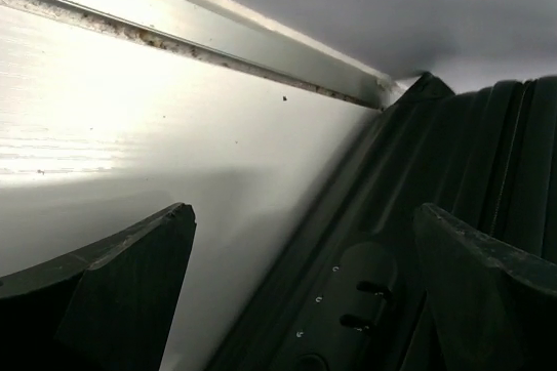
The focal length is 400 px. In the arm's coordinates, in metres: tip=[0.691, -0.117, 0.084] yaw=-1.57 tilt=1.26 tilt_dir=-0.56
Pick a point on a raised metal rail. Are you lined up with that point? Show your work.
Raised metal rail: at (194, 38)
Spot straight below the gripper: (206, 202)
Gap right in the image: about -0.009 m
Gap up in the image: about 0.070 m
Image right, in the arm's axes = (cos(yaw), sin(yaw)) = (cos(-1.57), sin(-1.57)) = (0.001, -1.000)
Image up, in the arm's axes = (-sin(yaw), cos(yaw)) = (1.000, 0.001)
Move = gap right * image right + gap up * image up = -0.009 * (0.001, -1.000) + 0.070 * (1.000, 0.001) = (0.070, 0.009) m
New position = tip + move = (0.691, -0.117) + (0.070, 0.009) = (0.761, -0.108) m
Distance to move = sqrt(0.070^2 + 0.009^2) = 0.071 m
Lined up (within 0.02 m)? 0.071 >= 0.02, so no
